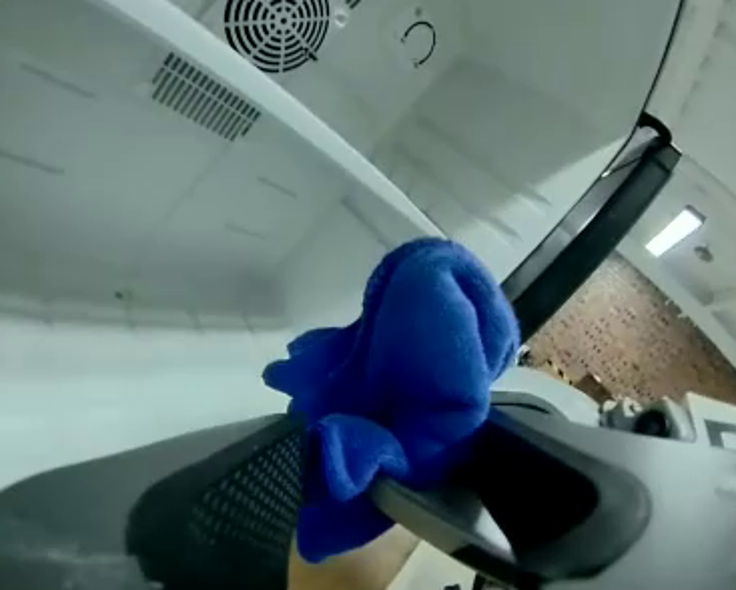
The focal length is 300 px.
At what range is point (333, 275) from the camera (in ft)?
1.088

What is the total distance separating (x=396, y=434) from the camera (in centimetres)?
9.0

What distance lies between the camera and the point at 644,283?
2711 millimetres

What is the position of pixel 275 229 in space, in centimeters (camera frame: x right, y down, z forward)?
(-10.4, -7.2, 33.0)

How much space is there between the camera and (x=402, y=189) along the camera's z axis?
0.297 m

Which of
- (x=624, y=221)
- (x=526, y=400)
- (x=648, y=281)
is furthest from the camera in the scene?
(x=648, y=281)

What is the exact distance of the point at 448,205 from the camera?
10.66 inches

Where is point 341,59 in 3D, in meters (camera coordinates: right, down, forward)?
(-0.025, -0.201, 0.215)

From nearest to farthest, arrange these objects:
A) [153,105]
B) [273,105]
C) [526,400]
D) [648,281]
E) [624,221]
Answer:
[273,105] → [526,400] → [153,105] → [624,221] → [648,281]

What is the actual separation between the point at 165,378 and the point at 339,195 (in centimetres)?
24.9

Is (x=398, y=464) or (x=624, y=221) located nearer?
(x=398, y=464)

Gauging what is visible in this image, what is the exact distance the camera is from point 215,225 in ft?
0.918

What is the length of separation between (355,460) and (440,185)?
0.256m

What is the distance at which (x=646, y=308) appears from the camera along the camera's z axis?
2.704 metres

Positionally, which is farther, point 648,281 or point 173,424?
point 648,281

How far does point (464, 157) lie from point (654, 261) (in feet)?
12.758

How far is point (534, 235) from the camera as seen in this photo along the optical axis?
9.24 inches

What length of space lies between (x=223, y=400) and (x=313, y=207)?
8.74 inches

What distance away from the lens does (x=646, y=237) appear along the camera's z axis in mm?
2520

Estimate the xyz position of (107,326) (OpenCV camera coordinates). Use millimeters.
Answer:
(-199, 28, 196)

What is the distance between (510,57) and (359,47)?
148mm

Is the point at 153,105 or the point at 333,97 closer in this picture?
the point at 153,105

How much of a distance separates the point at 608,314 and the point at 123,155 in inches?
158.03
